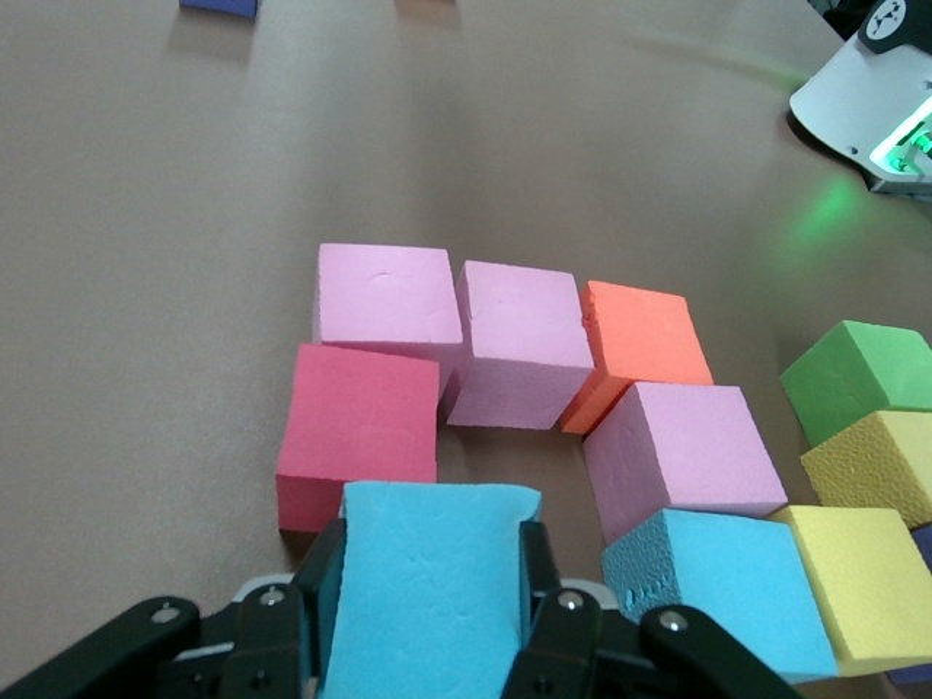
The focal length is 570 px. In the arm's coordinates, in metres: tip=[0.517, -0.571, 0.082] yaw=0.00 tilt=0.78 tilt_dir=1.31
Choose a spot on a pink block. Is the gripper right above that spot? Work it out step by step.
Pink block: pixel (364, 407)
Going straight down, the gripper lands at: (435, 569)
Offset right in the image ≈ -0.024 m
Offset up in the image ≈ 0.070 m
Image right, in the arm's axes = (cos(yaw), sin(yaw)) = (cos(0.00), sin(0.00)) = (1.000, 0.000)
Image up, in the arm's axes = (-sin(yaw), cos(yaw)) = (0.000, 1.000)
Move = offset right × image right + offset up × image up = -0.024 × (1.000, 0.000) + 0.070 × (0.000, 1.000) = (-0.024, 0.070) m
Goal = tip + move = (0.517, -0.571) + (-0.024, 0.070) = (0.493, -0.501) m
Distance to move = √((-0.024)² + 0.070²) = 0.074 m
Lined up (within 0.02 m)? 0.074 ≥ 0.02, so no
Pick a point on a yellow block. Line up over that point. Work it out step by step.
Yellow block: pixel (865, 567)
Going straight down, the gripper lands at: (435, 569)
Offset right in the image ≈ 0.188 m
Offset up in the image ≈ 0.020 m
Image right, in the arm's axes = (cos(yaw), sin(yaw)) = (cos(0.00), sin(0.00)) = (1.000, 0.000)
Image up, in the arm's axes = (-sin(yaw), cos(yaw)) = (0.000, 1.000)
Move = offset right × image right + offset up × image up = 0.188 × (1.000, 0.000) + 0.020 × (0.000, 1.000) = (0.188, 0.020) m
Goal = tip + move = (0.517, -0.571) + (0.188, 0.020) = (0.705, -0.551) m
Distance to move = √(0.188² + 0.020²) = 0.189 m
Already lined up (within 0.02 m)? 0.189 ≥ 0.02, so no
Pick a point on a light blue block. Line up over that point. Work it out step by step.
Light blue block: pixel (730, 567)
Going straight down, the gripper lands at: (435, 569)
Offset right in the image ≈ 0.124 m
Offset up in the image ≈ 0.017 m
Image right, in the arm's axes = (cos(yaw), sin(yaw)) = (cos(0.00), sin(0.00)) = (1.000, 0.000)
Image up, in the arm's axes = (-sin(yaw), cos(yaw)) = (0.000, 1.000)
Move = offset right × image right + offset up × image up = 0.124 × (1.000, 0.000) + 0.017 × (0.000, 1.000) = (0.124, 0.017) m
Goal = tip + move = (0.517, -0.571) + (0.124, 0.017) = (0.641, -0.554) m
Distance to move = √(0.124² + 0.017²) = 0.125 m
Already lined up (within 0.02 m)? 0.125 ≥ 0.02, so no
